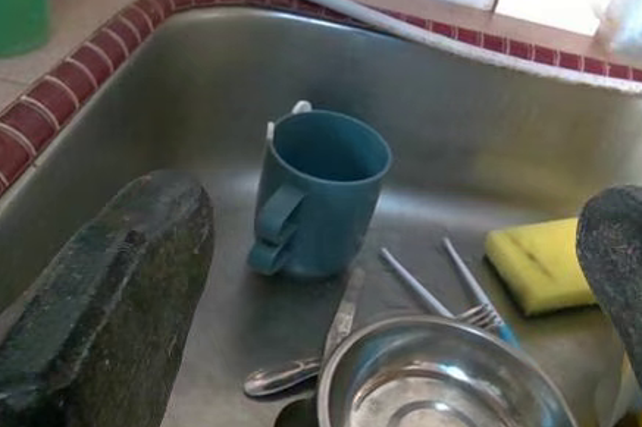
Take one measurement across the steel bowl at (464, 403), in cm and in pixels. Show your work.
Actual size ≈ 14.4 cm
Edge pixels: (320, 385), (575, 418)
Size in pixels = √((575 − 320)² + (418 − 385)²) = 257 px
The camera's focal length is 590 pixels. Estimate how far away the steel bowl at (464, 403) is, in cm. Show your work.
Depth = focal length × actual size ÷ size in pixels = 590 × 14.4 ÷ 257 = 33.1 cm
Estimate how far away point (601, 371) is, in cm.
40.4
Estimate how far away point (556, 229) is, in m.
0.463
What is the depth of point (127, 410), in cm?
6.9
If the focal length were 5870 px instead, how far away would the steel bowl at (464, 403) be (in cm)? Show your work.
Depth = focal length × actual size ÷ size in pixels = 5870 × 14.4 ÷ 257 = 328.9 cm
